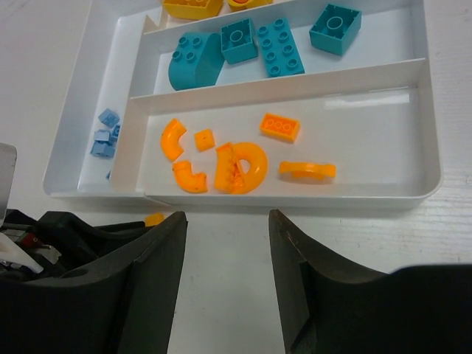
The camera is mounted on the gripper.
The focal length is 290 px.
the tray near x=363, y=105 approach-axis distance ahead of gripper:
11.9 centimeters
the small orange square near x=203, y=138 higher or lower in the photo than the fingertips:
Higher
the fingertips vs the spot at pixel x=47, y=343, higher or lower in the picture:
Higher
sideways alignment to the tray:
Right by 10.9 centimeters
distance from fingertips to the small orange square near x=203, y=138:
14.1 centimeters
